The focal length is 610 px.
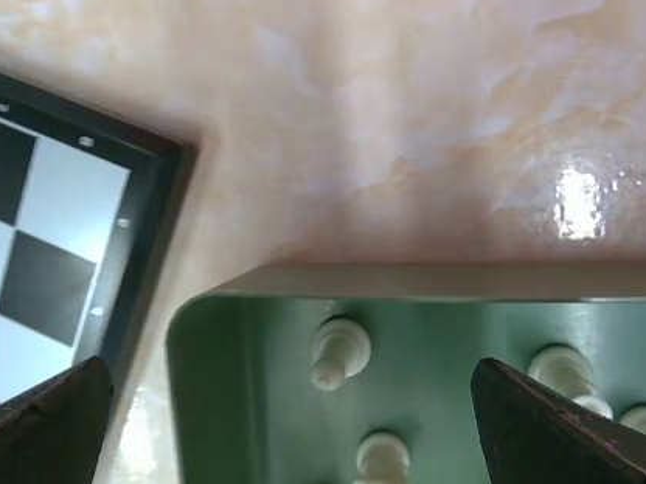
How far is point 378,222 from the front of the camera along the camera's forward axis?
0.650ft

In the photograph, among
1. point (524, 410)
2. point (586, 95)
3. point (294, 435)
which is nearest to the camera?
point (524, 410)

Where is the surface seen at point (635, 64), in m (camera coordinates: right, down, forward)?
(0.091, -0.051, 0.182)

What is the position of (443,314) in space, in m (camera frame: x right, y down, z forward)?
(0.039, 0.024, 0.197)

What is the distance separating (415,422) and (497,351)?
0.036 metres

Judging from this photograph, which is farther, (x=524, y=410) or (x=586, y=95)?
(x=586, y=95)

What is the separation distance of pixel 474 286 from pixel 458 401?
0.169 ft

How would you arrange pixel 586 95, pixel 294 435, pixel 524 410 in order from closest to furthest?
pixel 524 410 → pixel 586 95 → pixel 294 435

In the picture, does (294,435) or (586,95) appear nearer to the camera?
(586,95)

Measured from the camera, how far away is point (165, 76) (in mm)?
204

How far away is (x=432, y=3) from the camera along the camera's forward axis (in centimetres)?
18.9

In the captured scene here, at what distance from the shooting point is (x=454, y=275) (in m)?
0.181

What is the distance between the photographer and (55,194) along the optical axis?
0.648 ft

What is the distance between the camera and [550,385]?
19.0 cm

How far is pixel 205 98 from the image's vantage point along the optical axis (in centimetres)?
20.3

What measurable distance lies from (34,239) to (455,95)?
0.471 feet

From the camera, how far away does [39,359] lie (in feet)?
0.672

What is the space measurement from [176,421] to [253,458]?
6.6 centimetres

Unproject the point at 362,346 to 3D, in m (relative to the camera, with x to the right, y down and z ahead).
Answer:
(0.013, 0.035, 0.200)

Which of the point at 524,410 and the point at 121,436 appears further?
the point at 121,436

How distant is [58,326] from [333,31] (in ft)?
0.434

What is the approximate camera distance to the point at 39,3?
0.208m

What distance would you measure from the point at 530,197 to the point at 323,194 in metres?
0.064
